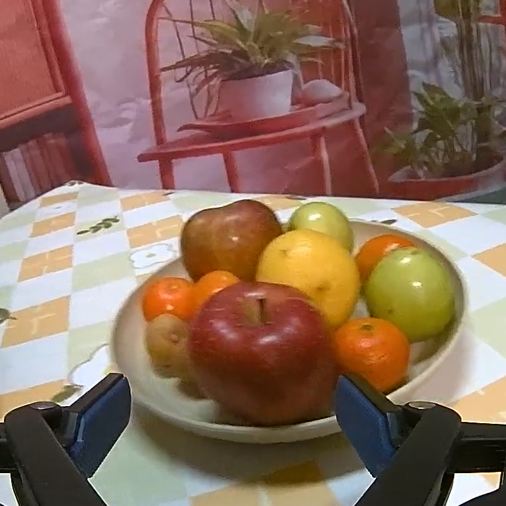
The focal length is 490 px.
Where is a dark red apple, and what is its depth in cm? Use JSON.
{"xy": [259, 342], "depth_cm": 18.3}
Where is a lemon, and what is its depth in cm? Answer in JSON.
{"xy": [311, 261], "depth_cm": 23.2}
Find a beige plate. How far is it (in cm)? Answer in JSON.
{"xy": [128, 351], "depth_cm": 26.6}
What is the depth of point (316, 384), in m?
0.182
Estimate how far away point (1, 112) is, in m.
0.805
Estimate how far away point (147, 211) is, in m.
0.514
